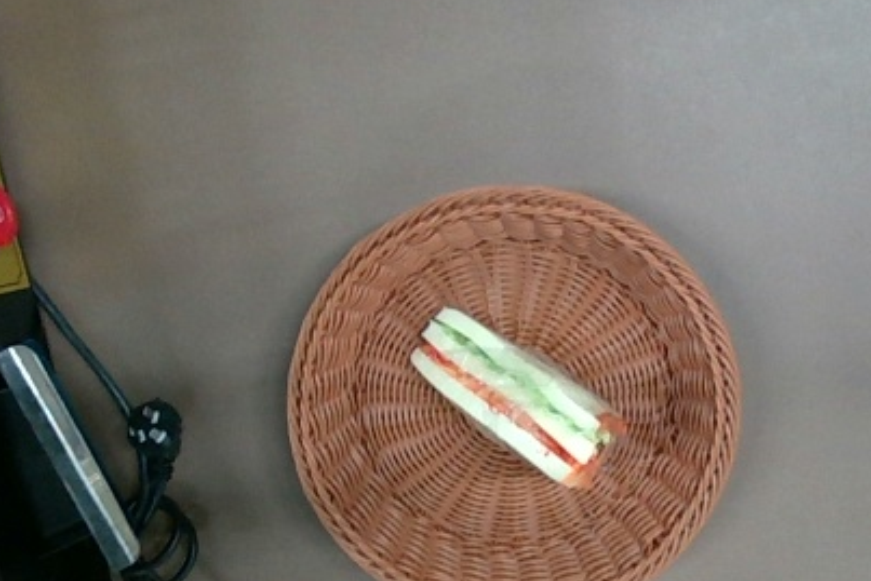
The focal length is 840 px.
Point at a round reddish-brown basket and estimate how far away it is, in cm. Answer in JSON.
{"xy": [441, 515], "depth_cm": 60.4}
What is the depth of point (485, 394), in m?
0.53
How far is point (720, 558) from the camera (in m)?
0.62
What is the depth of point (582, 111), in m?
0.56
